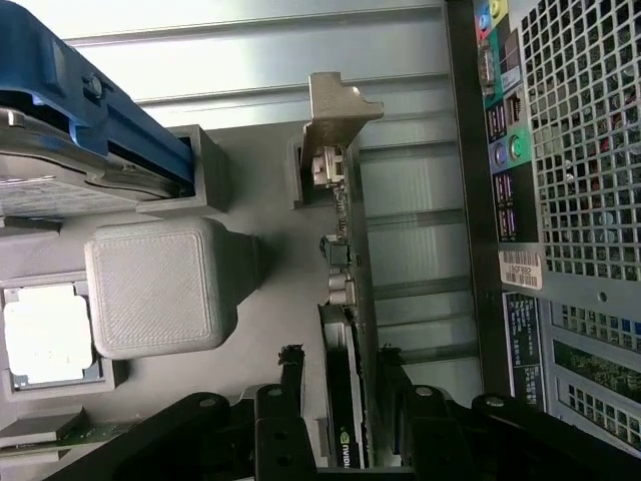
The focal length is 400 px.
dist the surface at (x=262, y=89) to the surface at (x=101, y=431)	21cm
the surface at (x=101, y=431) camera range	21cm
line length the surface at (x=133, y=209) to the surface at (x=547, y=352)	24cm
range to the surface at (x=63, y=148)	10cm
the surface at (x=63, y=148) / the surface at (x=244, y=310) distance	14cm
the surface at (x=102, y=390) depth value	21cm
